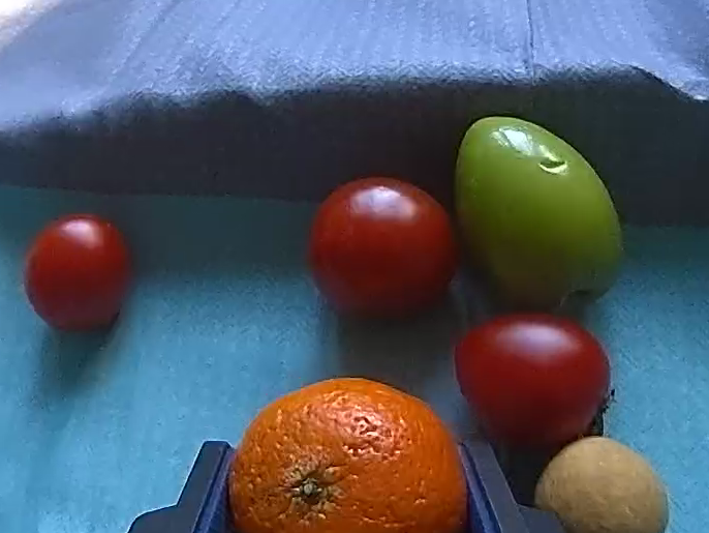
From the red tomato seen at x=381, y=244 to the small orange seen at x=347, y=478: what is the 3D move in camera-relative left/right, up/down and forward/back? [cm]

0.7cm to the left, 3.9cm down, 3.4cm back

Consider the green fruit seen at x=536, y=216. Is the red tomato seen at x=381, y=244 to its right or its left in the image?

left

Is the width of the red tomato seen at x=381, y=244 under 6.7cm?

yes

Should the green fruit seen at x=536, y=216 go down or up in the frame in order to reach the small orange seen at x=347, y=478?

down

